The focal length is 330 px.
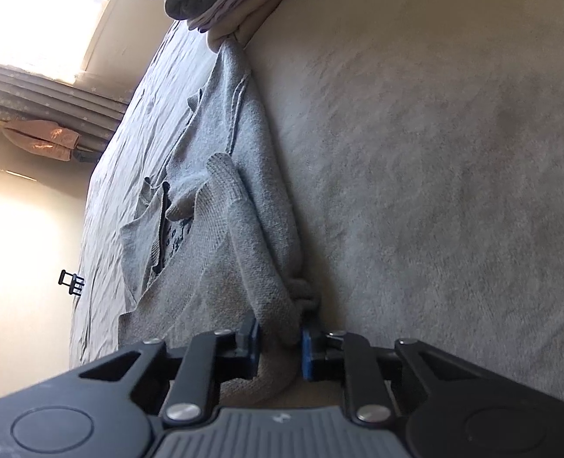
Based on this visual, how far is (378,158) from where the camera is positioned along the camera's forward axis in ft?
0.460

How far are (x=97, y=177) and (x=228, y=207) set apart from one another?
65.53 inches

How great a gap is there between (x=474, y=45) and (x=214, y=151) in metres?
0.232

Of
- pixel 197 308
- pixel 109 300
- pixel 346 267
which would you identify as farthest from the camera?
pixel 109 300

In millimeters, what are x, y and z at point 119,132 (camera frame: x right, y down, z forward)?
(-748, -454, 1324)

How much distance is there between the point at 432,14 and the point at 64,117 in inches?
108.52

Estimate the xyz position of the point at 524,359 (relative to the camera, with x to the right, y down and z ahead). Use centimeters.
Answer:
(7.2, 3.8, 7.1)

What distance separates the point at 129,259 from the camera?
0.410 m

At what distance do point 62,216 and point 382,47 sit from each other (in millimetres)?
2542

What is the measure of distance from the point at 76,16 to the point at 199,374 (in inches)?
109.60

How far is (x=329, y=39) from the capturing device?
0.200 metres

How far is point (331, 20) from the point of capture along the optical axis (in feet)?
0.674

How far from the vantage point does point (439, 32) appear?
125mm

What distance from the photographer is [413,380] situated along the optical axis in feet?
0.217

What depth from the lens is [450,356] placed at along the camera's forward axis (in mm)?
71

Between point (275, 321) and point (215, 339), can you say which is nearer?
point (215, 339)

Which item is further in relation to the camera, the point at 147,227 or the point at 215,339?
the point at 147,227

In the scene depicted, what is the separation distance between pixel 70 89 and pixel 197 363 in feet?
8.714

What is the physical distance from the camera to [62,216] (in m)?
2.048

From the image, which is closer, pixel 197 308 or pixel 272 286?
pixel 272 286

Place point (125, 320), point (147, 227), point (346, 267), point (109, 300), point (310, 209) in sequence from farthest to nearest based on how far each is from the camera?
point (109, 300) > point (147, 227) > point (125, 320) > point (310, 209) > point (346, 267)

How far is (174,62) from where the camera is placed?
0.705 m

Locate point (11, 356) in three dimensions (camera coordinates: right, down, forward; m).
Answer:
(-1.566, 0.716, 1.268)
